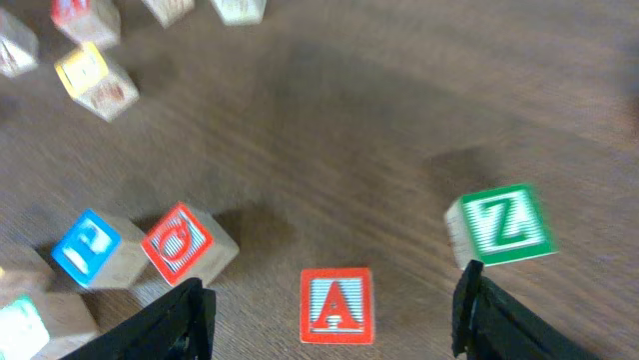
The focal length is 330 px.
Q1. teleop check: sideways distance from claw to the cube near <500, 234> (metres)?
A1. right: 0.08

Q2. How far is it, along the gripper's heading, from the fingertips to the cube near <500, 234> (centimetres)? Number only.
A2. 4

